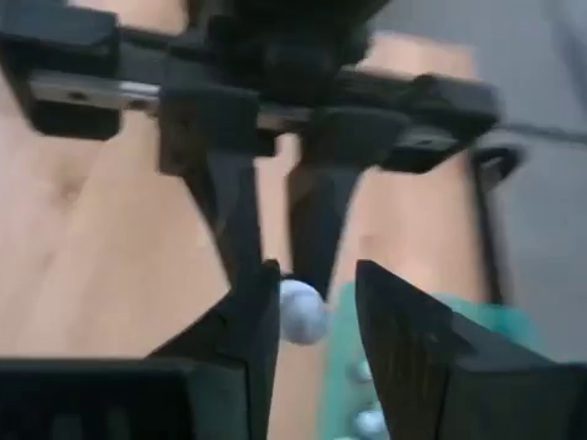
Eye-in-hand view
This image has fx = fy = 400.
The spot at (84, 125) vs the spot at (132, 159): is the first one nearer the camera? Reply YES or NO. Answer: YES
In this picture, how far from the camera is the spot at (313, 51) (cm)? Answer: 14.1
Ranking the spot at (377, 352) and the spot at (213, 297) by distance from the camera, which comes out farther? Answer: spot at (213, 297)
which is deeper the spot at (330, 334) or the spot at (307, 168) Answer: spot at (330, 334)
